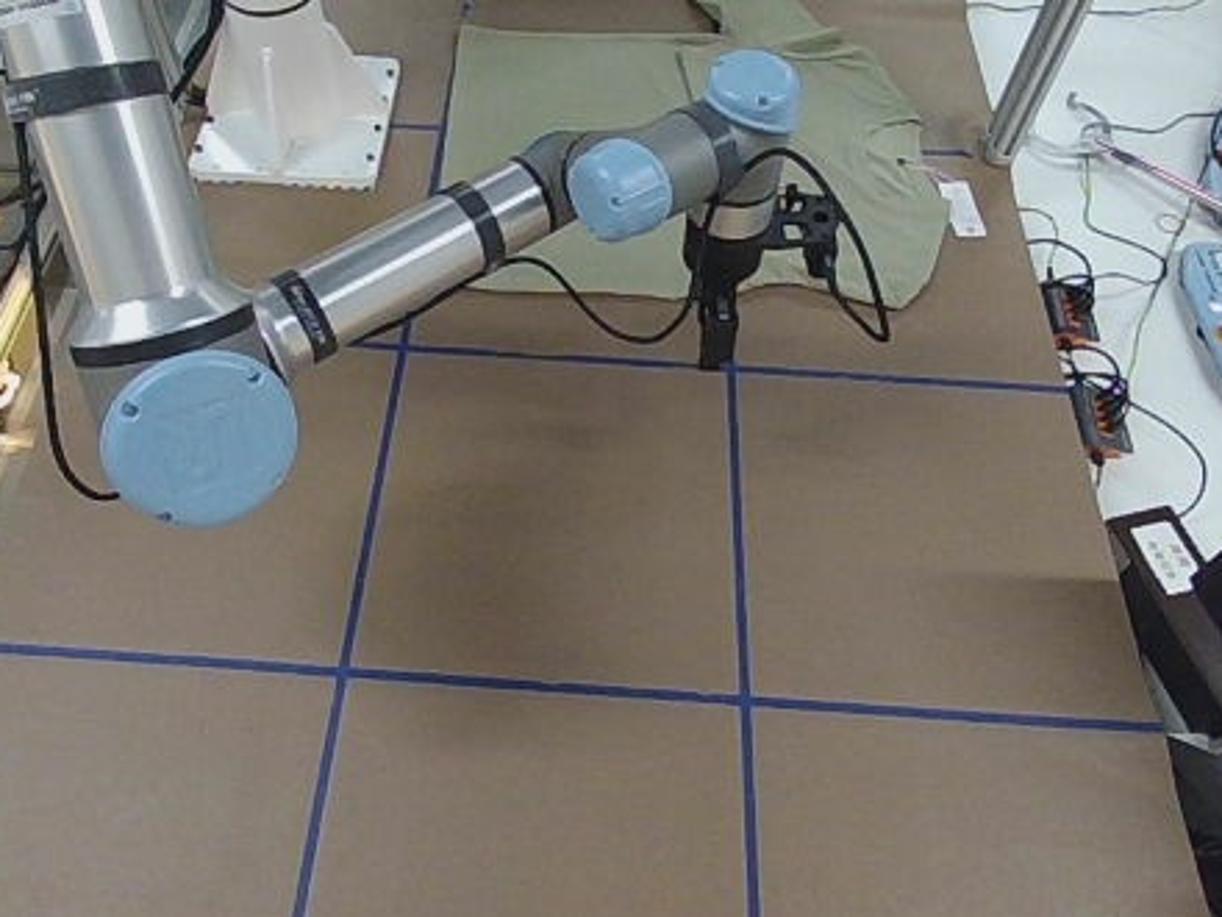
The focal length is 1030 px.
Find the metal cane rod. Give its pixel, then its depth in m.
(1092, 131), 1.625 m
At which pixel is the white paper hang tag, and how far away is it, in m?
(965, 212), 1.387 m
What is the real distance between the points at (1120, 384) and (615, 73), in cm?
81.7
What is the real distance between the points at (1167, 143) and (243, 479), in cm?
159.1
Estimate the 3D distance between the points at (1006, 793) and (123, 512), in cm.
93.5
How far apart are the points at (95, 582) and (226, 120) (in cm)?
69.9
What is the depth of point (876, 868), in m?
0.92
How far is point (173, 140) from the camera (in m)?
0.62
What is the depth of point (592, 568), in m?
1.08
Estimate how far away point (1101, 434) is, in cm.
126.5
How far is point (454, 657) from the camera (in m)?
1.03
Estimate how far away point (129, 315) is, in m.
0.61
